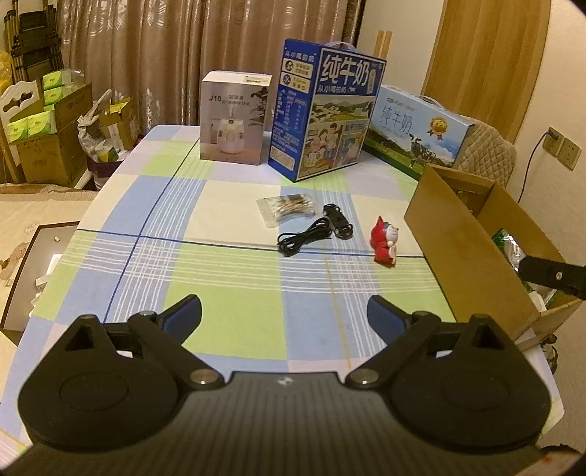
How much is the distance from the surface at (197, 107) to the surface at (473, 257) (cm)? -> 159.7
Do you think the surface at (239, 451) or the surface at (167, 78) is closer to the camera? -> surface at (239, 451)
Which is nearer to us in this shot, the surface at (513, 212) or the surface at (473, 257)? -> surface at (473, 257)
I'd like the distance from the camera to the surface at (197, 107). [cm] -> 146.4
